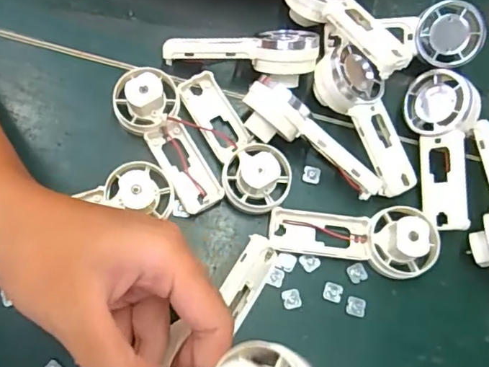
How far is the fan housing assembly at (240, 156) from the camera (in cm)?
30.1
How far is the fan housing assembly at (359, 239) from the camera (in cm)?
28.7
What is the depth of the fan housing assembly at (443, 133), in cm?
30.0
